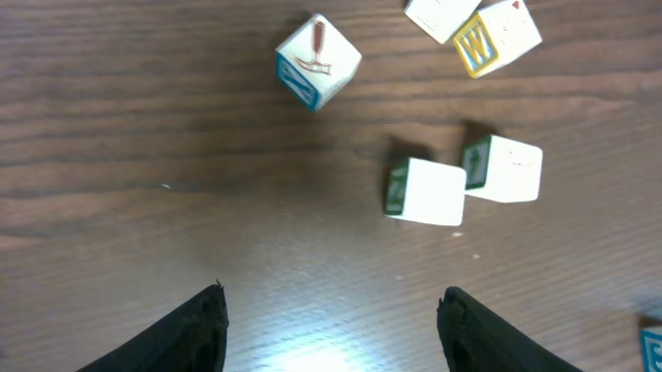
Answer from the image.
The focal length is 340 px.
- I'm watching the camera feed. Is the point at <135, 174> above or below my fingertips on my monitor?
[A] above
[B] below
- A
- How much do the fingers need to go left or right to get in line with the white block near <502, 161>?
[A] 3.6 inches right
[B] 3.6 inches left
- A
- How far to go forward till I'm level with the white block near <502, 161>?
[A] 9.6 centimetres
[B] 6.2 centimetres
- A
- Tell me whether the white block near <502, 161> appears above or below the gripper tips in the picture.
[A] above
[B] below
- A
